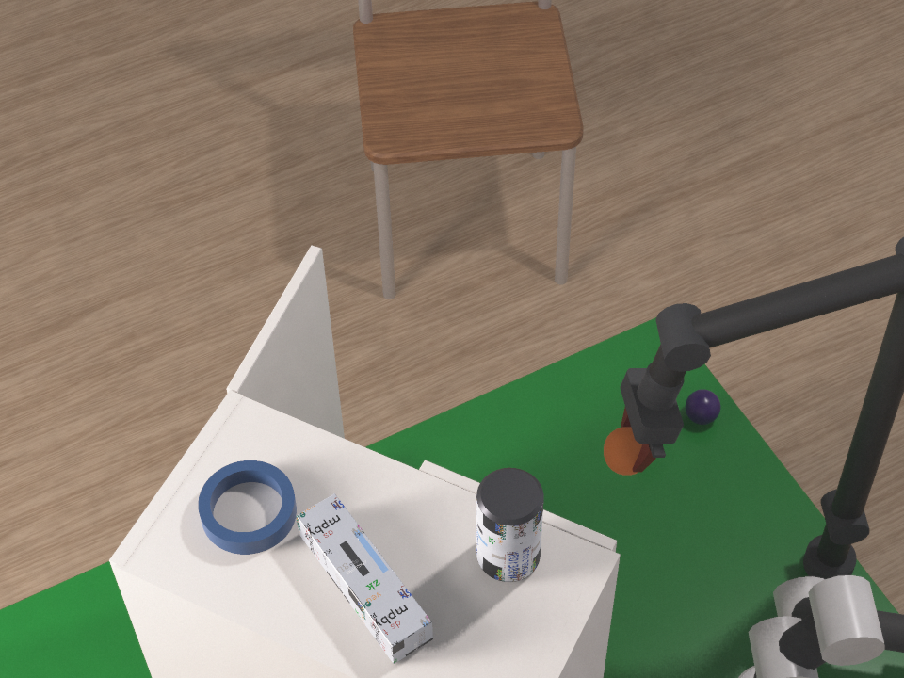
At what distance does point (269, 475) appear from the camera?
1.736 m

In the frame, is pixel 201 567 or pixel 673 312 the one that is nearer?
pixel 201 567

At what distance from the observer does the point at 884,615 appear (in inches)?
89.82

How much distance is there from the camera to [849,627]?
2093mm

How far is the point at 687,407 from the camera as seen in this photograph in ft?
8.593

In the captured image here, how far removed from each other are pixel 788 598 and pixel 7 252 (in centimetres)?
210.3

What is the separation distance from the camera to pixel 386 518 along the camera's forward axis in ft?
5.676

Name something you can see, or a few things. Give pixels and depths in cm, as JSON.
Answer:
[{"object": "can", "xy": [508, 524], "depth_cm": 158.7}]

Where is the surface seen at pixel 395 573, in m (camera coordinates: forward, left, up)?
(1.691, 0.059, -0.242)

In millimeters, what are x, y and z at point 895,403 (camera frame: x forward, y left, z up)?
(2108, -571, -83)

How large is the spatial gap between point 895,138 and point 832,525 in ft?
5.772

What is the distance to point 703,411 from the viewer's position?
260.3 cm

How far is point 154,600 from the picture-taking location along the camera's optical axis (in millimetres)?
1719

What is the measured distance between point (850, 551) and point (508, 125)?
120.0cm

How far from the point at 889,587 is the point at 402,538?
1711 mm

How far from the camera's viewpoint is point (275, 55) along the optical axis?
4061 millimetres

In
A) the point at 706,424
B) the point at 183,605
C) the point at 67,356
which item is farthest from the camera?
the point at 67,356

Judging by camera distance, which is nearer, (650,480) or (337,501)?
(337,501)
